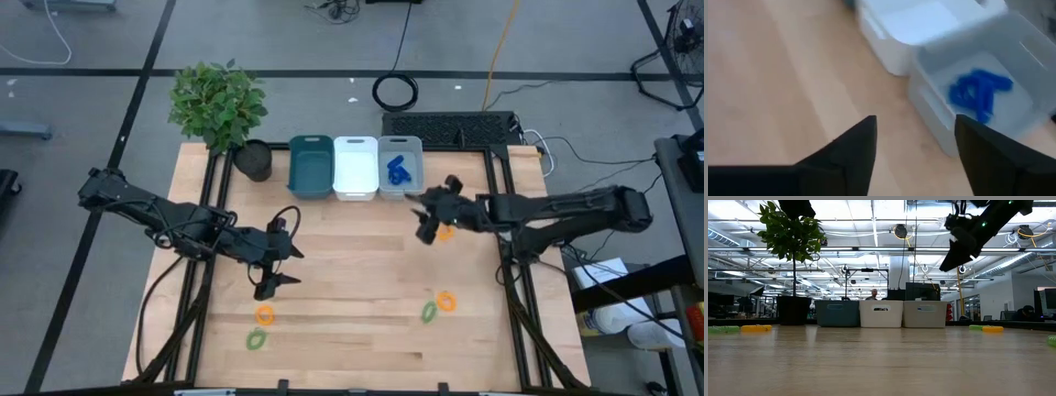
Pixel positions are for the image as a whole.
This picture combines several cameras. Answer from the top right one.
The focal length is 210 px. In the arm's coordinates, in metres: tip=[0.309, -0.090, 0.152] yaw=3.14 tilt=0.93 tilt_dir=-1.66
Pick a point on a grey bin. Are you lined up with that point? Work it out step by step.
Grey bin: pixel (1050, 66)
Where the gripper would land, going straight down: (887, 176)
Error right in the image ≈ 0.218 m
Error up in the image ≈ 0.136 m
Image right, in the arm's axes = (cos(yaw), sin(yaw)) = (cos(3.14), sin(3.14)) = (-1.000, 0.002)
Image up, in the arm's axes = (-sin(yaw), cos(yaw)) = (-0.002, -1.000)
Move = error right × image right + error up × image up = 0.218 × (-1.000, 0.002) + 0.136 × (-0.002, -1.000) = (-0.218, -0.136) m
Target = tip + move = (0.309, -0.090) + (-0.218, -0.136) = (0.091, -0.226) m
Distance to move = √((-0.218)² + (-0.136)²) = 0.257 m
Lined up (within 0.02 m)? 0.257 ≥ 0.02, so no
